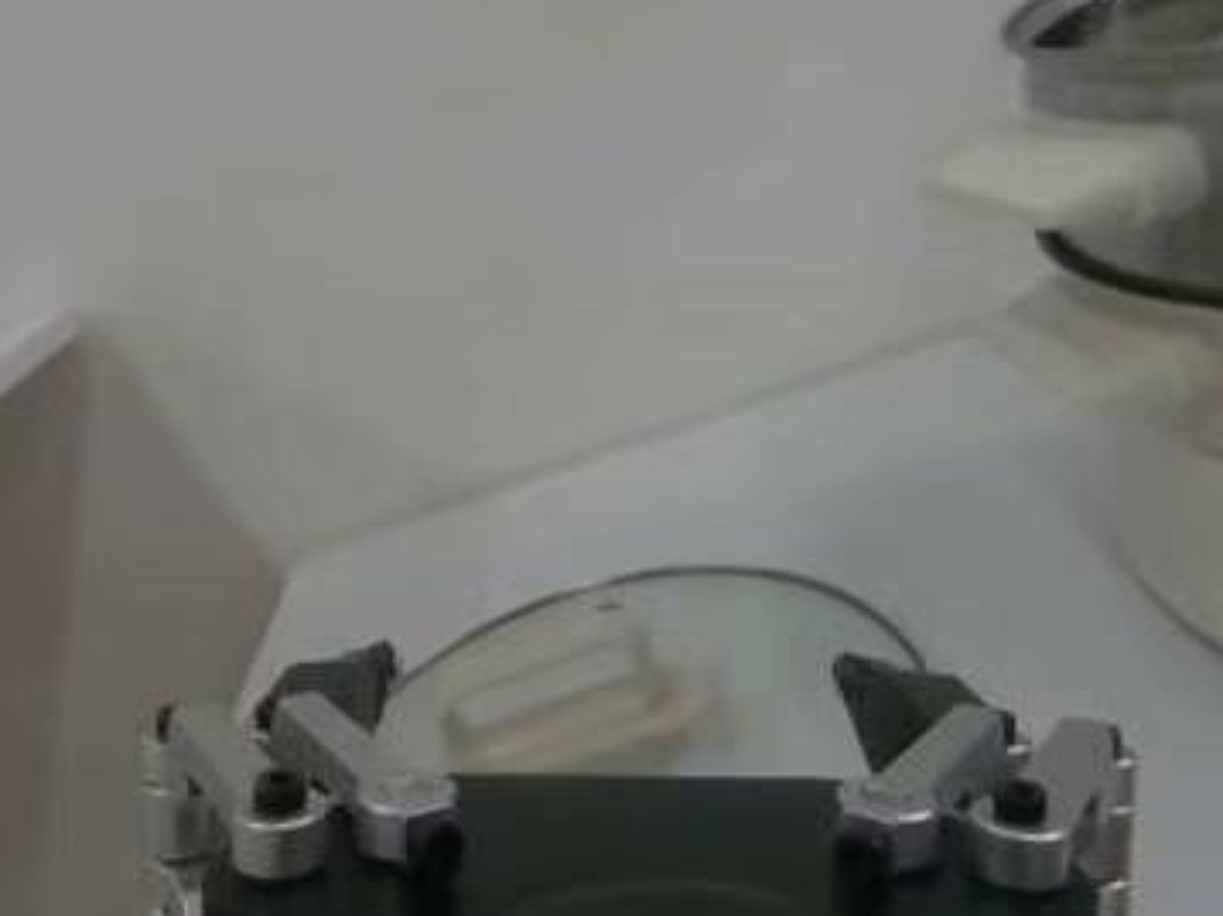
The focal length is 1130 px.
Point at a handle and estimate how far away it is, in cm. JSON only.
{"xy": [1060, 172], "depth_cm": 30.9}
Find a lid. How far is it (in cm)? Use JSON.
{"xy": [650, 675], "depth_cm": 42.6}
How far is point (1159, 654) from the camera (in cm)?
40.5
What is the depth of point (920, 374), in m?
0.670
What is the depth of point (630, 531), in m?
0.619
